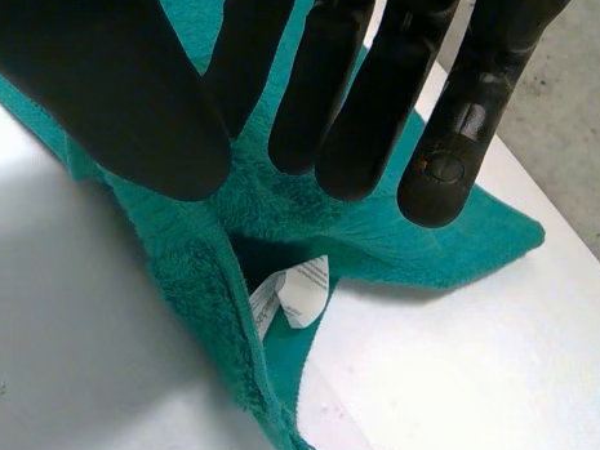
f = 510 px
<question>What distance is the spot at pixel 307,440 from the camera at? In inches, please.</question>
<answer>7.1</answer>
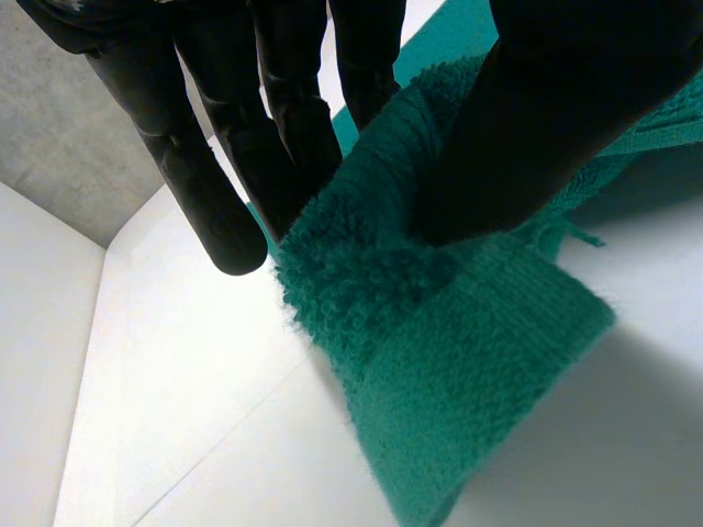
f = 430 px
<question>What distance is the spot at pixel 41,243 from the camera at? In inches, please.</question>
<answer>21.5</answer>
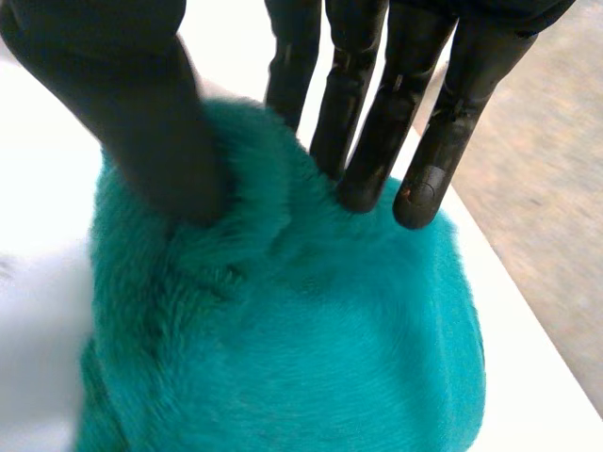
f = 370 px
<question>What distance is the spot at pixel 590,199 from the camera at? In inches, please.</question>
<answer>22.1</answer>
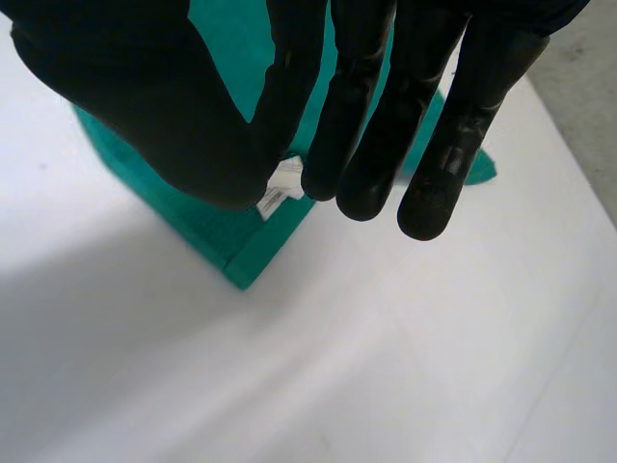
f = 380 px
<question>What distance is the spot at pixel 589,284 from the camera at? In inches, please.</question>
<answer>19.7</answer>
